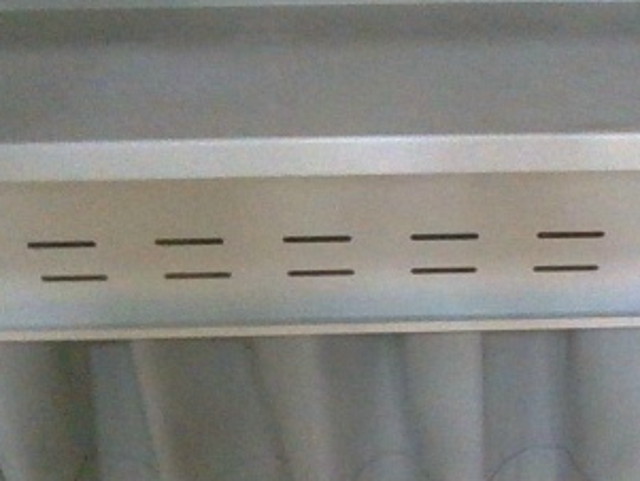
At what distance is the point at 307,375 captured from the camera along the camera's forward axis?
66.4cm

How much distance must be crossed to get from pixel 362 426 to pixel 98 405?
0.791 ft

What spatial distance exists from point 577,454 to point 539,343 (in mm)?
128

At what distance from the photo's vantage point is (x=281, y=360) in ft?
2.176

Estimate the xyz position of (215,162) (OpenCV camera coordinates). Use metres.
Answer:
(-0.049, -0.037, 0.426)

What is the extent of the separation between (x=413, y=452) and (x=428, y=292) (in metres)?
0.242

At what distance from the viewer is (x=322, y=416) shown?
0.678 m

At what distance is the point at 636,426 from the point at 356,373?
239 millimetres

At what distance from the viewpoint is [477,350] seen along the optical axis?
2.123ft

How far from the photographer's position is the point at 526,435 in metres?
0.745

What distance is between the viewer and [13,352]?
0.676 metres

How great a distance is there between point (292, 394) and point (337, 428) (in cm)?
5.7

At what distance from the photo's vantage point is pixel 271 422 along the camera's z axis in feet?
2.469

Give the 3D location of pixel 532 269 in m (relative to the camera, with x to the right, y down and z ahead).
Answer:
(0.139, 0.019, 0.547)

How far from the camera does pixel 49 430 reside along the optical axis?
2.387 feet

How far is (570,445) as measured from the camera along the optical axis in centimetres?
73.5

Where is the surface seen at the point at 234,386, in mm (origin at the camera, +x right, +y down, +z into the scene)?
(-74, 128, 742)

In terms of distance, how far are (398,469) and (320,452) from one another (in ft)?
0.294
